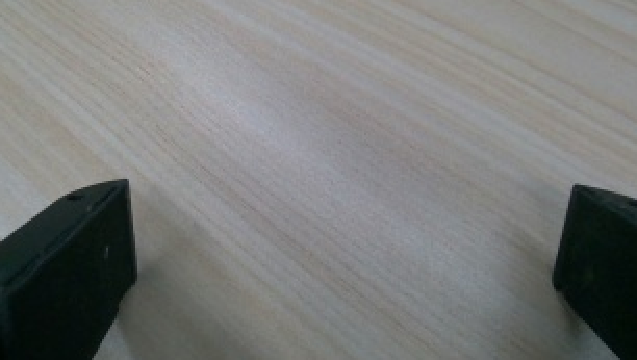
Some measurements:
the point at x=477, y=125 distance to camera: 12 centimetres
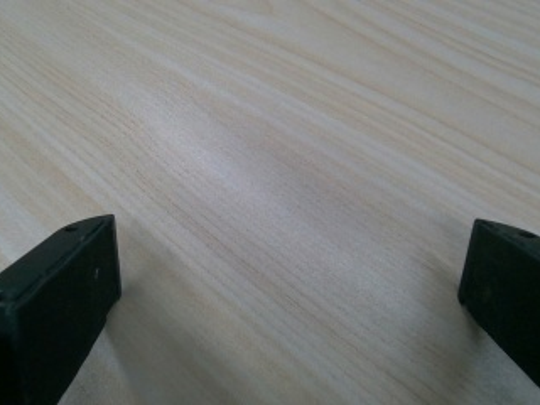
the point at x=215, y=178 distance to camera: 11 centimetres
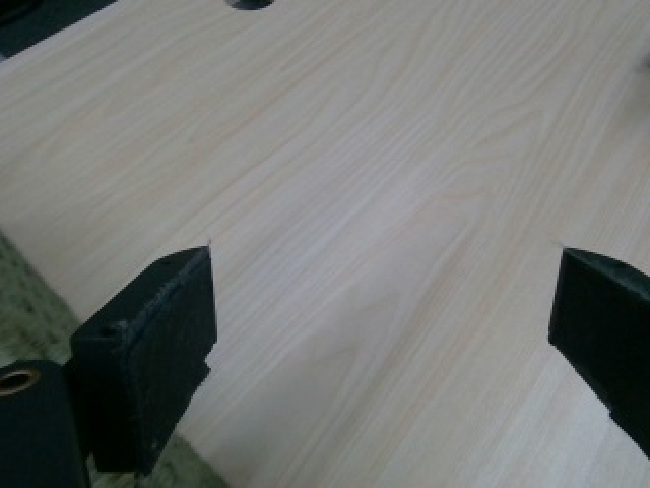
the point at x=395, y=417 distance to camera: 22 centimetres
